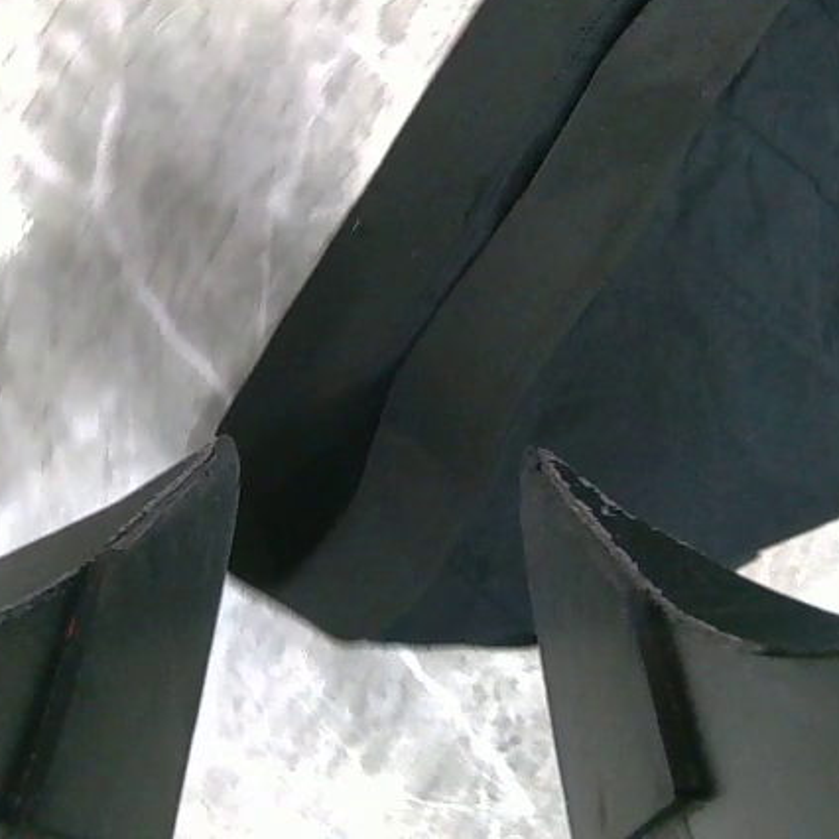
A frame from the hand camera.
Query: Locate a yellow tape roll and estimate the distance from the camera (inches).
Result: I can't find the yellow tape roll in this picture.
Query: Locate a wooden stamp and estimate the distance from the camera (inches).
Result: I don't see the wooden stamp anywhere in the frame.
Query: To get my fingers lined up with the waistband at [570, 249], which way and how far do I move sideways in inches?
Result: Looks like 2.0 inches right.
